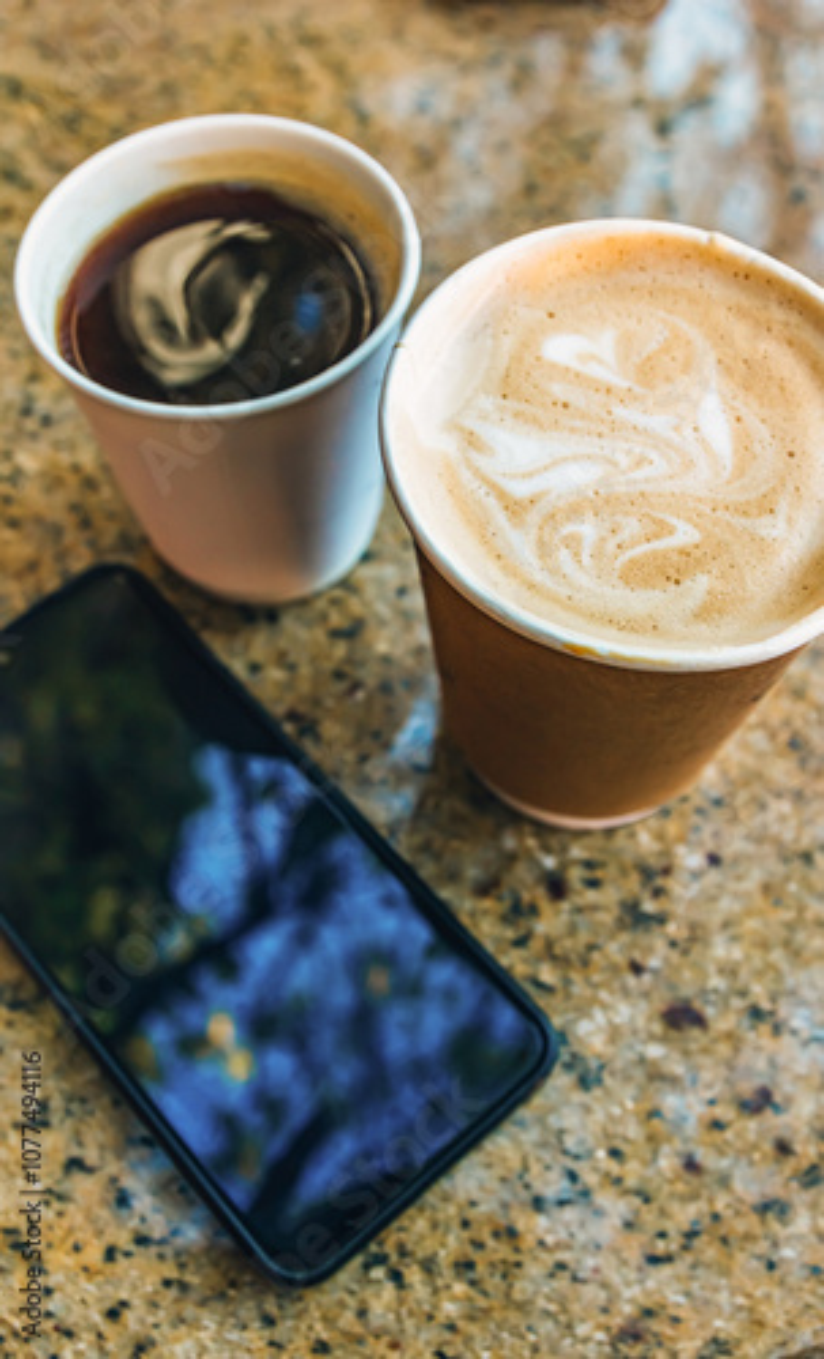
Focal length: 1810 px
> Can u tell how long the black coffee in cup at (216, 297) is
2.5 inches
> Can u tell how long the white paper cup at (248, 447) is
3.9 inches
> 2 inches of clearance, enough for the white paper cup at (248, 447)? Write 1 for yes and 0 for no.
0
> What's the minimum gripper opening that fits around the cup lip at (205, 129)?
3.2 inches
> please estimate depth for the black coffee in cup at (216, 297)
14.6 inches
